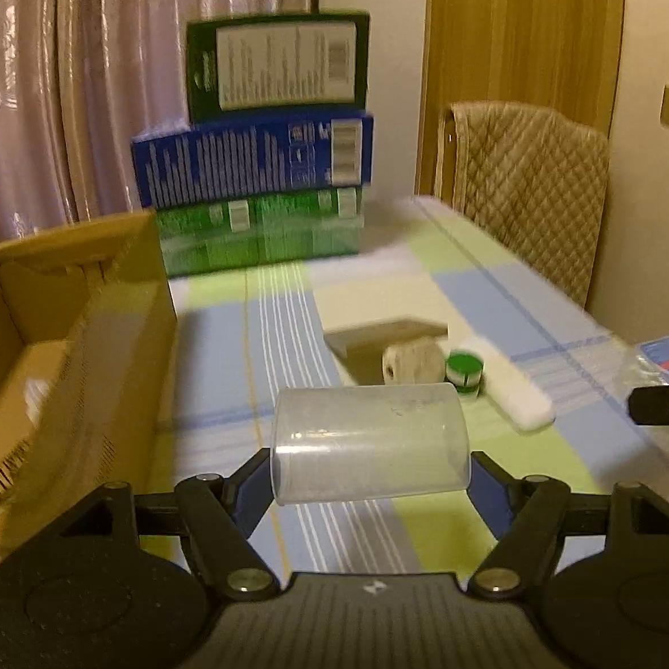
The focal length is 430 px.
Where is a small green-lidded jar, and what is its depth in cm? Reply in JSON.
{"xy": [464, 370], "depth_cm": 32.9}
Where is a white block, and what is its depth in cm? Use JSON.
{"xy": [515, 393], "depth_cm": 32.9}
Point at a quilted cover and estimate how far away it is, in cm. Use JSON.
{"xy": [532, 188], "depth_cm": 73.6}
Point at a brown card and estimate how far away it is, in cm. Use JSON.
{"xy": [385, 339], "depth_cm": 33.4}
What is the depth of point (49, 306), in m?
0.35
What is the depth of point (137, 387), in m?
0.27
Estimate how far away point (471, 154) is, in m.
0.66
